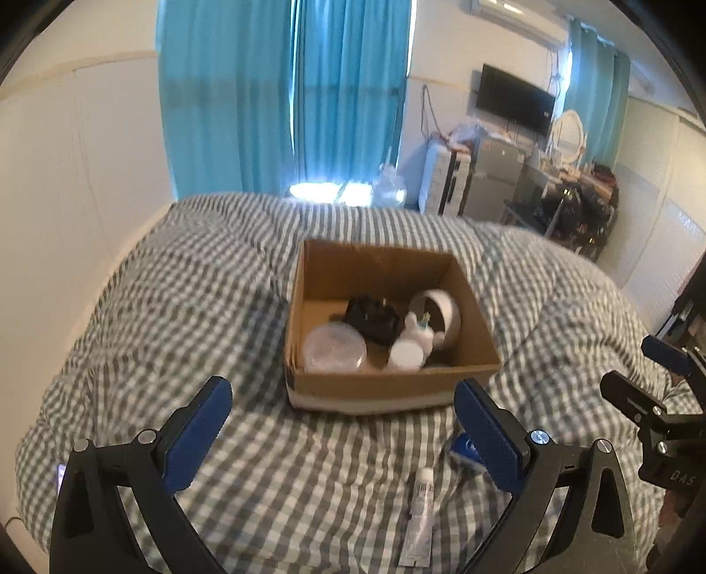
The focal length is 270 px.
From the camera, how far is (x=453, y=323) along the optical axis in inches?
12.74

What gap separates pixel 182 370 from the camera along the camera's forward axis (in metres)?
0.246

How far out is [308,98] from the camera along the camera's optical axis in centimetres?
178.9

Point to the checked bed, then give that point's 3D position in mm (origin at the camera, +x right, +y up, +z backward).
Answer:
(185,318), at (-199, -20, -305)

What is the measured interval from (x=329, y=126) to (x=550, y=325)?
7.525ft

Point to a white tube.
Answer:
[419,512]

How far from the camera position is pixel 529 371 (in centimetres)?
30.4

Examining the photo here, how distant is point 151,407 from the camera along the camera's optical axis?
0.204 metres

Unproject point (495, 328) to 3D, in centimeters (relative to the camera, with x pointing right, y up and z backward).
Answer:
(24.7, -4.2, -38.7)

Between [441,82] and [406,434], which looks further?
[441,82]

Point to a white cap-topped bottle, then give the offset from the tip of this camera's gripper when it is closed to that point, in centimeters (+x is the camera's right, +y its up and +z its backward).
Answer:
[405,356], offset (6.1, -1.6, -12.1)

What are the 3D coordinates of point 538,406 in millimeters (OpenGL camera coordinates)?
(240, -127, -250)

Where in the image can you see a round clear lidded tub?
(334, 352)

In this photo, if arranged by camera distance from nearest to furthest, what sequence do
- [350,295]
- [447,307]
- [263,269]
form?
[447,307]
[350,295]
[263,269]

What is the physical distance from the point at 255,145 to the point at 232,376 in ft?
5.286

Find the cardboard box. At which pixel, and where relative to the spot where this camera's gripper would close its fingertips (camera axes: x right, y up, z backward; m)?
(393, 327), offset (0.068, 0.002, -0.222)

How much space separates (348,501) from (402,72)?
250.8 cm

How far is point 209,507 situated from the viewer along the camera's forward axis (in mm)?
148

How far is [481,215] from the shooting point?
6.155ft

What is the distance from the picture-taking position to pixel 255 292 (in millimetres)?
381

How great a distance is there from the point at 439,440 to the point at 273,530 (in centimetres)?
21.3

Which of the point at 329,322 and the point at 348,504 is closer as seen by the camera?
the point at 348,504
